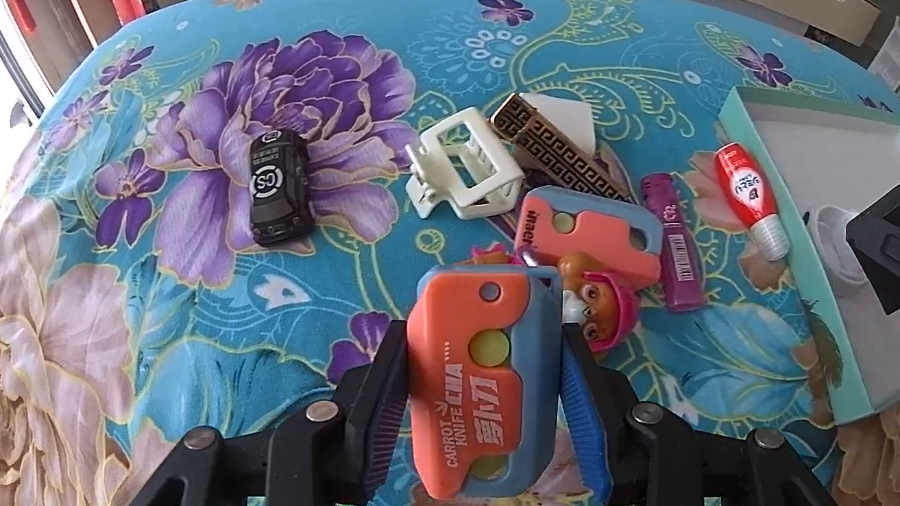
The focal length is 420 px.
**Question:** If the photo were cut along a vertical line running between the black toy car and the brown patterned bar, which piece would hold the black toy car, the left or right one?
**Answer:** Left.

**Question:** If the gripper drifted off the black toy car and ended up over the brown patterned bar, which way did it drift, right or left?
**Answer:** Right.

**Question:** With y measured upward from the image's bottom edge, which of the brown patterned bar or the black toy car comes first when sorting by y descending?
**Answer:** The brown patterned bar.

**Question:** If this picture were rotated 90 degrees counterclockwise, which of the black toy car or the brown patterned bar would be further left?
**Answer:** The brown patterned bar.

